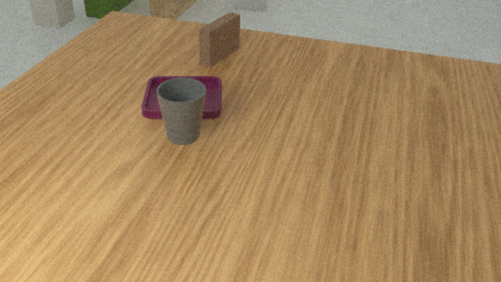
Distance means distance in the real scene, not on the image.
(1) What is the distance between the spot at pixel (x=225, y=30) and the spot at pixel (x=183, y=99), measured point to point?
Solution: 0.248 m.
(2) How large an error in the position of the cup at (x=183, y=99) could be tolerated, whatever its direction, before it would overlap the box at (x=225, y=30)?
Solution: 0.189 m.
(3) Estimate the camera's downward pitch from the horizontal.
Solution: 37 deg.
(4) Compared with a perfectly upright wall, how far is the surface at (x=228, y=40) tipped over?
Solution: 0 deg.
